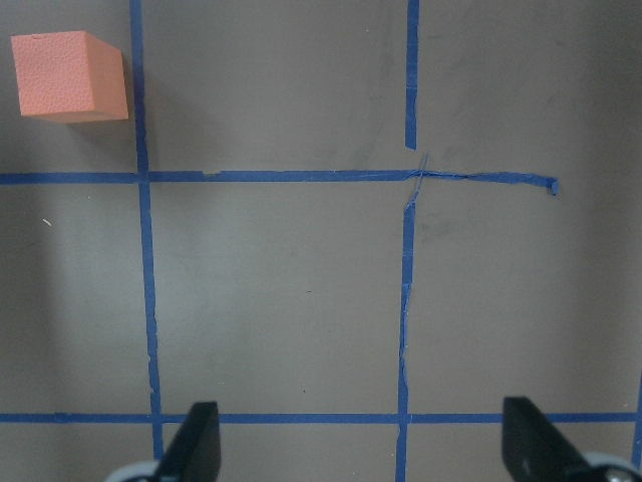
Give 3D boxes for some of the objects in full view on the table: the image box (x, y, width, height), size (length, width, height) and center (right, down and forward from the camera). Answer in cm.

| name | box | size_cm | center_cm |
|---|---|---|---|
| orange foam cube | [11, 31, 117, 93] | [6.3, 6.3, 6.3] | [-20.1, -13.1, 38.6] |

